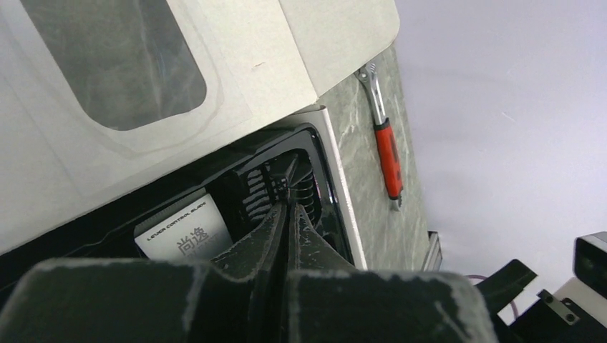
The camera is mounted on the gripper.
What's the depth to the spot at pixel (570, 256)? It's about 52.9 cm away.
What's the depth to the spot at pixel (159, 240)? It's about 12.0 cm away.
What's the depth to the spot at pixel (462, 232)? It's about 61.2 cm away.
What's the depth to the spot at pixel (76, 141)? It's about 8.4 cm away.
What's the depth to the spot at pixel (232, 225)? It's about 14.7 cm away.
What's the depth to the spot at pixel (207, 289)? It's about 3.5 cm away.
